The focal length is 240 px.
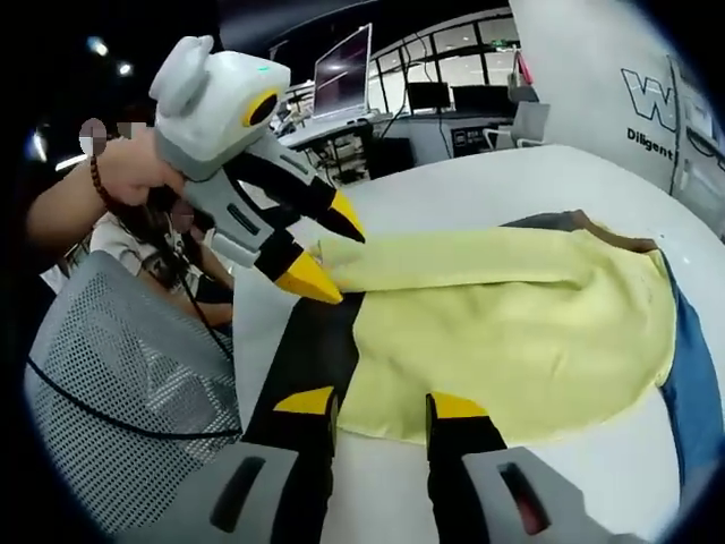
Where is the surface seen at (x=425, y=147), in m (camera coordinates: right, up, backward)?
(0.464, 1.274, -1.962)

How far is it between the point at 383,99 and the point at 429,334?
19.719 ft

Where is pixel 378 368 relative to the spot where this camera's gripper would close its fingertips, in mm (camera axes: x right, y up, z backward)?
(-9, 1, -19)

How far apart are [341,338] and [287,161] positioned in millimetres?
141

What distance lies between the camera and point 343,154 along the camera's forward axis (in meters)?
3.52

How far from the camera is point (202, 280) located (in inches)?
23.39

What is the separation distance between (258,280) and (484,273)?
241 millimetres

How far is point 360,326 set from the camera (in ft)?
0.56

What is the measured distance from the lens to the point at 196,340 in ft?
0.55

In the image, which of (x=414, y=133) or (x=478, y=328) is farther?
(x=414, y=133)

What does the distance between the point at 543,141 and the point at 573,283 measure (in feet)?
6.27

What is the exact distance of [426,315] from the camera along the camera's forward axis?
6.57 inches

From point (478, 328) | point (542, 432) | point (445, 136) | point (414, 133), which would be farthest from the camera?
point (414, 133)

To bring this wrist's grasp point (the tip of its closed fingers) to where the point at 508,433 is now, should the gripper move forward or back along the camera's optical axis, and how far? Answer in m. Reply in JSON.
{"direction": "back", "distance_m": 0.031}

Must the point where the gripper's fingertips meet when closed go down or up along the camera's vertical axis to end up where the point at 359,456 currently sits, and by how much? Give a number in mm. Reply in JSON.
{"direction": "down", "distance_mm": 40}

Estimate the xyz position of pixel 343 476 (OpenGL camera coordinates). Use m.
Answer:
(-0.018, -0.105, -0.098)

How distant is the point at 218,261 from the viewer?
62.9 cm

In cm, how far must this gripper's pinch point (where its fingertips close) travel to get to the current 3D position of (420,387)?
1.7

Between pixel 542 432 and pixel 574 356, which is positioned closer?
pixel 542 432

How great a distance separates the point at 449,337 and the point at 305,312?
117 millimetres

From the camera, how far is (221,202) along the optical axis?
11.1cm

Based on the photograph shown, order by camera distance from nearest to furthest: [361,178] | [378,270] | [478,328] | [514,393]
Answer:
[514,393], [478,328], [378,270], [361,178]

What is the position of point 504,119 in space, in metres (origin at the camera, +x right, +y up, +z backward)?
(1.230, 1.568, -1.646)

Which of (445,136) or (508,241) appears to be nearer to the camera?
(508,241)

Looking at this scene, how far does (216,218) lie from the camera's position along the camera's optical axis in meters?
0.11

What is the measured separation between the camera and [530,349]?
128 millimetres

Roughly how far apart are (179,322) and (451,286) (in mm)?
236
